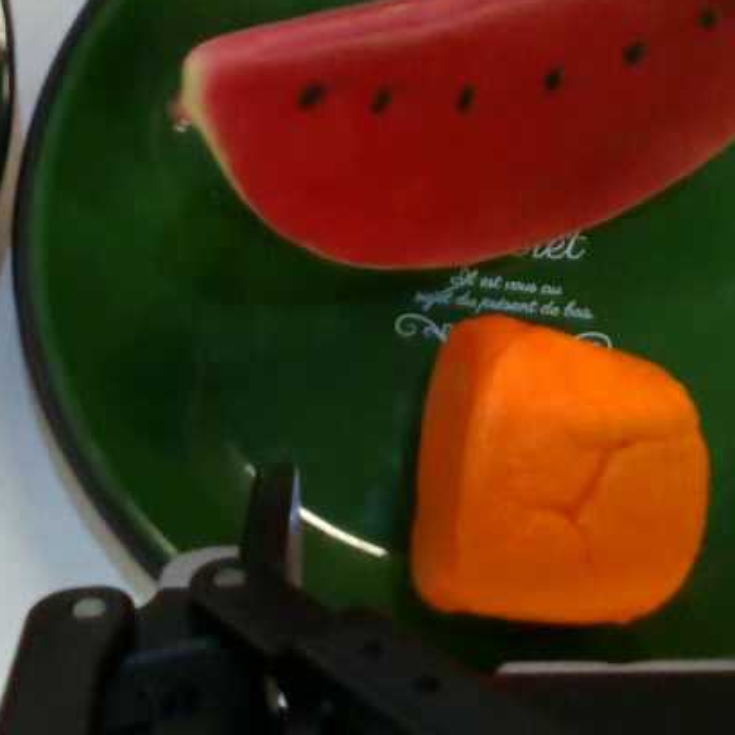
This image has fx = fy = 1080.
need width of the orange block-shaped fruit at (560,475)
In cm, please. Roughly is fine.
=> About 6 centimetres across.
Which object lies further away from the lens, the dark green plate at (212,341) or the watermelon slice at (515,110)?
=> The dark green plate is more distant.
